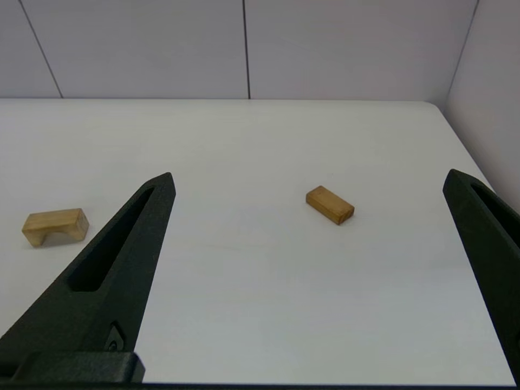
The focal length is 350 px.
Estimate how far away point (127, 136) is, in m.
0.60
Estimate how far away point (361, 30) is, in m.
0.61
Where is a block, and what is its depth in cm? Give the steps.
Pixel: (324, 201)
Opposite edges: (310, 192), (349, 217)
Apparent span = sqrt((349 - 310)^2 + (217 - 192)^2) = 46 px
Real span ≈ 6.1 cm
Distance from the camera = focal length * real span / apparent span = 350 * 6.1 / 46 = 46.4 cm
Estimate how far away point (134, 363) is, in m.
0.06
